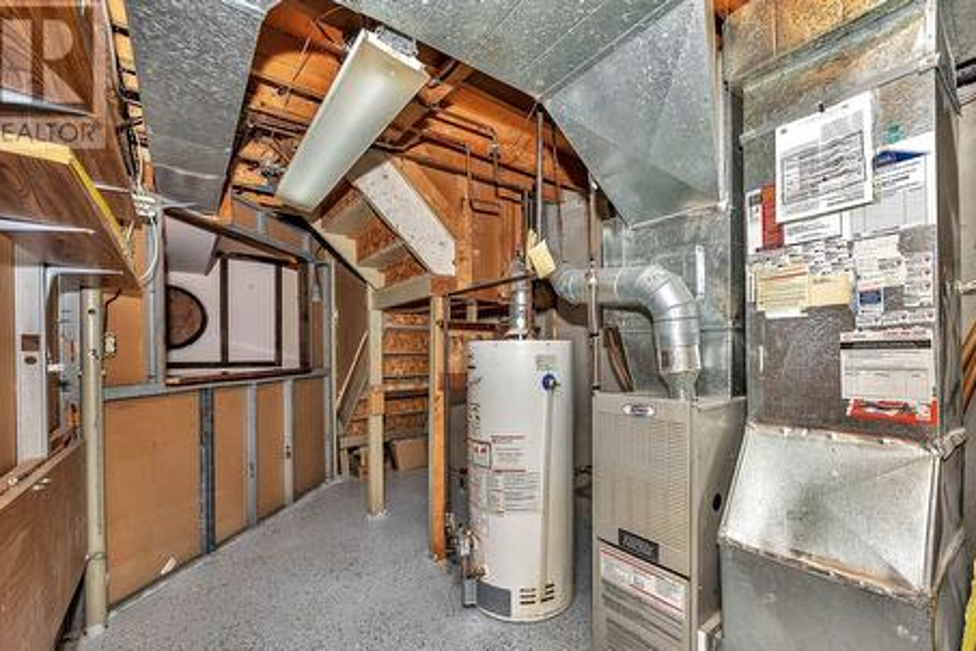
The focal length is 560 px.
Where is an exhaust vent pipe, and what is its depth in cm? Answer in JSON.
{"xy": [660, 307], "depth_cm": 229.5}
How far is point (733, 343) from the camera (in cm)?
227.1
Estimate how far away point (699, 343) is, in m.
2.302
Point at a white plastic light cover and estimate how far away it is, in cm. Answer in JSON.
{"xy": [350, 119], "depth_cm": 230.7}
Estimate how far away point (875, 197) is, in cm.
176.6
